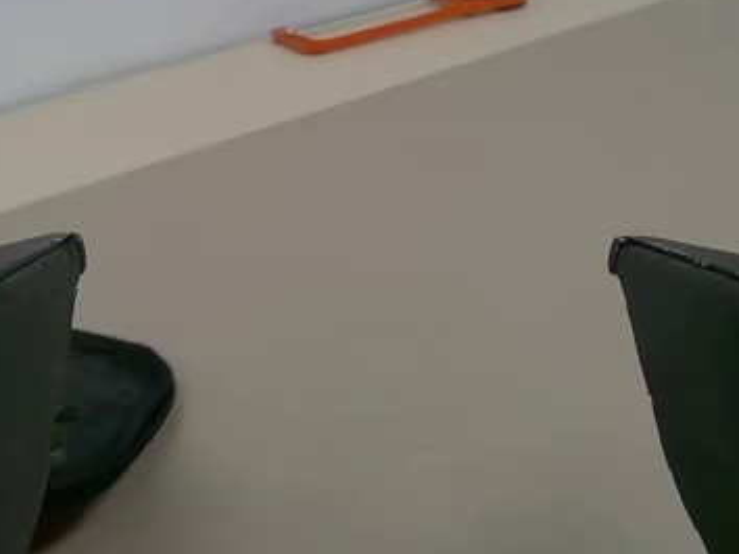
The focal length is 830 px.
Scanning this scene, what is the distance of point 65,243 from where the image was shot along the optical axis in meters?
0.098

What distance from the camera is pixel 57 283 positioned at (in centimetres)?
9.2

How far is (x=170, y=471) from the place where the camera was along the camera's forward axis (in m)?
0.285

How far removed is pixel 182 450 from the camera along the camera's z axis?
0.294 meters

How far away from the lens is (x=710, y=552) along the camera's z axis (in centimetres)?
8.8

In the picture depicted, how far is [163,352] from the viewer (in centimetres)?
34.2
